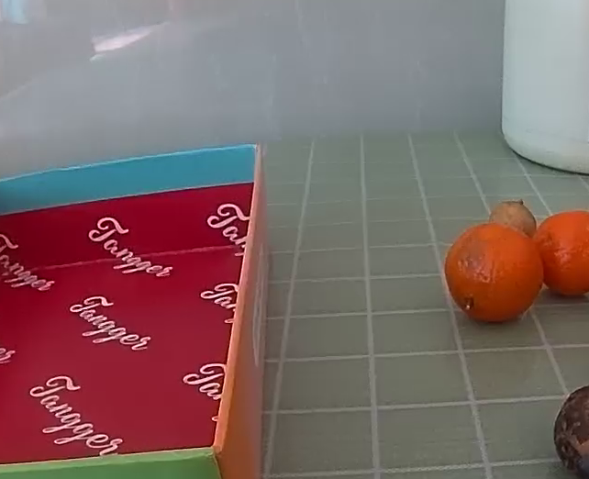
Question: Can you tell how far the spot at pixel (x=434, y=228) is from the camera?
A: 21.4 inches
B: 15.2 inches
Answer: B

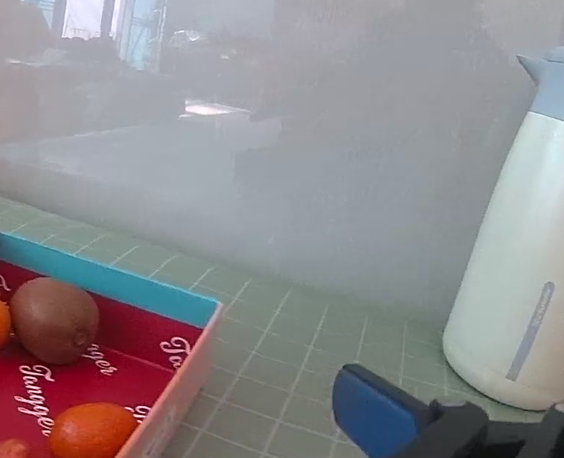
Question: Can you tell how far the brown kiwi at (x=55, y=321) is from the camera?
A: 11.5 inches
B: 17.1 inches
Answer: A

